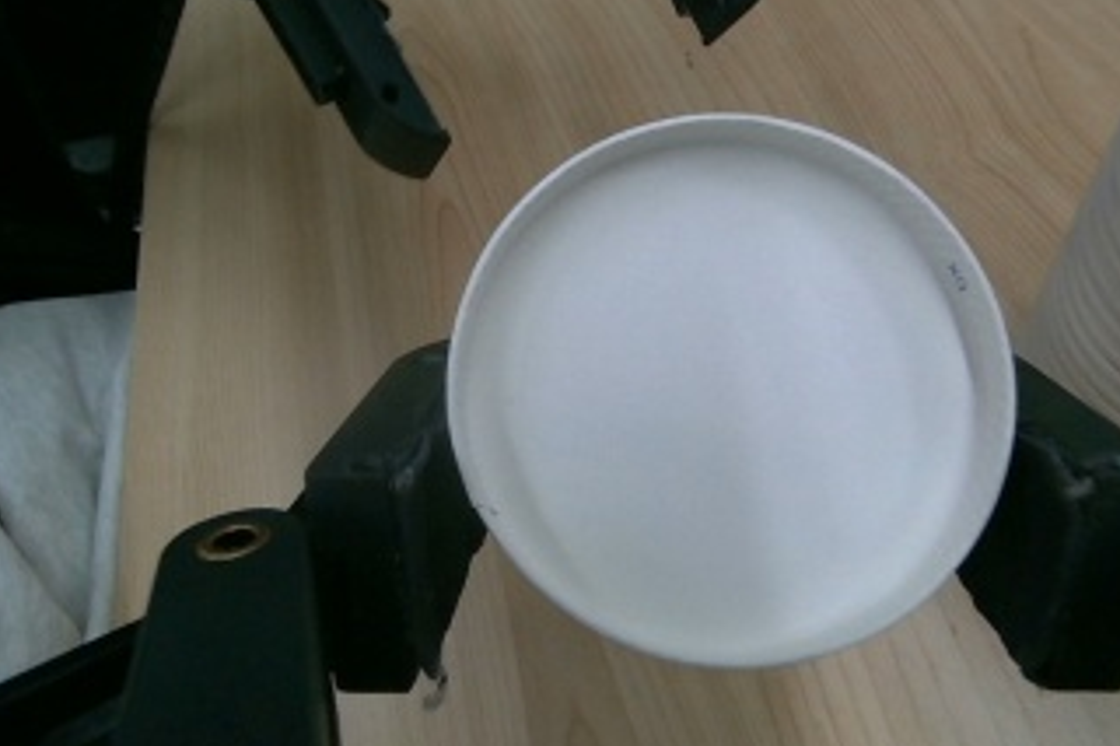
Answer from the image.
Width of the top paper cup near x=736, y=394 greater than 90 mm?
no

the depth at the top paper cup near x=736, y=394?
79 mm

